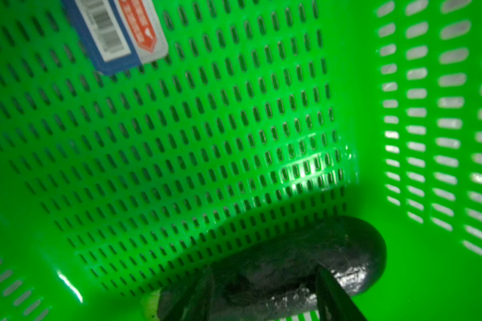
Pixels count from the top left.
### What's nearer the fingertips, the eggplant @ (264,278) or the green basket @ (376,106)?
A) the eggplant
B) the green basket
A

